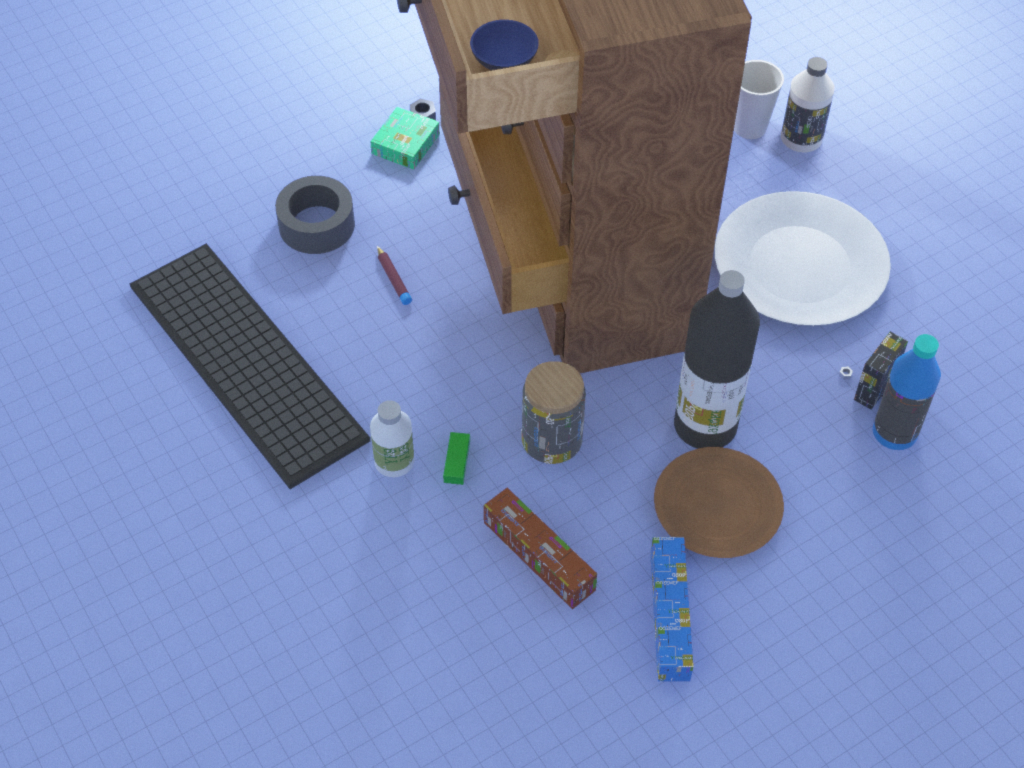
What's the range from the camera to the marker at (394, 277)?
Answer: It's about 7.6 feet away.
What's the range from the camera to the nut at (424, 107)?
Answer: It's about 8.3 feet away.
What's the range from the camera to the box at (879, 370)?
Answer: It's about 7.0 feet away.
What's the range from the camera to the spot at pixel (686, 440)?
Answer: It's about 7.1 feet away.
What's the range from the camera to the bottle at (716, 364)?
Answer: It's about 6.5 feet away.
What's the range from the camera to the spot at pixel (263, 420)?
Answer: It's about 7.1 feet away.
